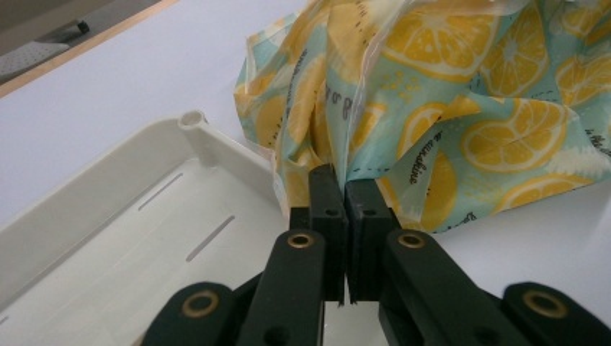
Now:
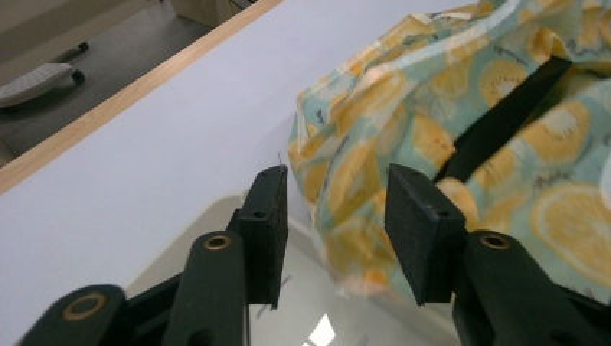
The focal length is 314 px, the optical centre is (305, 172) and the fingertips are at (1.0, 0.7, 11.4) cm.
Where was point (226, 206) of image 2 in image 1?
[164, 129]
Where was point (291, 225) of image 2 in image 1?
[223, 143]
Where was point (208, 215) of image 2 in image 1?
[144, 135]
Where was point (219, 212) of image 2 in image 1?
[158, 136]
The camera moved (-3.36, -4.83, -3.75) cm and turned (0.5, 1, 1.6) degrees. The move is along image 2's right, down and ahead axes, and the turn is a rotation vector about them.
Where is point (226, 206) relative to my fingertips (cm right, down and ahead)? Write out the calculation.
In image 1: (164, 129)
Lens distortion: small
Without the rotation = (164, 129) rotated by (-0.5, -1, -1.6) degrees = (156, 136)
Parallax in x = 156 - 226 = -70 px
Pixels from centre = 156 - 305 = -149 px
Depth = (focal length * move right - pixels from centre * move ahead) / parallax = (314 * (-3.36) - (-149) * (-3.75)) / (-70) = (-1055.04 - 558.75) / (-70) = -1613.79 / (-70) = 23.1 cm
Right of the camera = (x - centre x) * depth / focal length = (226 - 305) * 23.1 / 314 = -5.8 cm
Down from the camera = (y - centre y) * depth / focal length = (206 - 172) * 23.1 / 314 = 2.5 cm
Offset = (right, down, depth) - fingertips = (-5.8, 2.5, 23.1) - (1.0, 0.7, 11.4) = (-6.8, 1.8, 11.7) cm
Between the fingers? no
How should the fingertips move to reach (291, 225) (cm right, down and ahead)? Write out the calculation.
In image 1: (223, 143)
Lens distortion: small
Without the rotation = (223, 143) rotated by (-0.5, -1, -1.6) degrees = (216, 148)
Parallax in y = 148 - 225 = -77 px
Pixels from centre = 148 - 172 = -24 px
Depth = (focal length * move down - pixels from centre * move ahead) / parallax = (314 * (-4.83) - (-24) * (-3.75)) / (-77) = (-1516.62 - 90) / (-77) = -1606.62 / (-77) = 20.9 cm
Right of the camera = (x - centre x) * depth / focal length = (291 - 305) * 20.9 / 314 = -0.9 cm
Down from the camera = (y - centre y) * depth / focal length = (225 - 172) * 20.9 / 314 = 3.5 cm
Offset = (right, down, depth) - fingertips = (-0.9, 3.5, 20.9) - (1.0, 0.7, 11.4) = (-1.9, 2.8, 9.5) cm
Between the fingers? no
